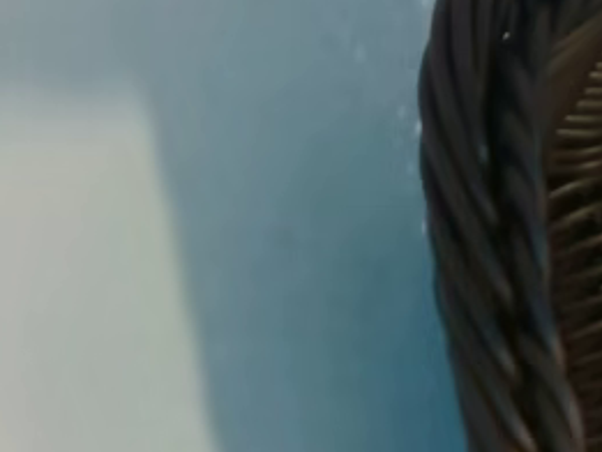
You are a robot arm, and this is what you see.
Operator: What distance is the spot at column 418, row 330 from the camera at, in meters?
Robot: Around 0.26 m.
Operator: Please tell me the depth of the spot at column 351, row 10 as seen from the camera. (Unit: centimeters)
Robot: Looks like 26 cm.
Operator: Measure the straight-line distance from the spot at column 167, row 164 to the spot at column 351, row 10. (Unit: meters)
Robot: I get 0.05 m.
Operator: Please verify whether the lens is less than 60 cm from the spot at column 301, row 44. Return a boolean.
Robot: true
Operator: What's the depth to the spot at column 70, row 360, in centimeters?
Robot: Maybe 24 cm.
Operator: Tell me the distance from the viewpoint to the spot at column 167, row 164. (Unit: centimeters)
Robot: It's 25 cm away.
